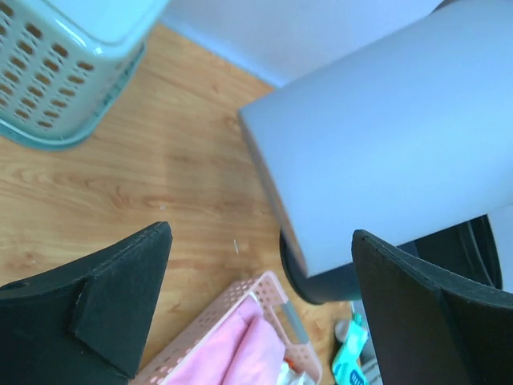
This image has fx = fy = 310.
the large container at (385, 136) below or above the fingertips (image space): Above
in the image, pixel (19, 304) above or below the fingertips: Below
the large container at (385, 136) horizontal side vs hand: Right
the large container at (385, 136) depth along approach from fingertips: 10.7 cm
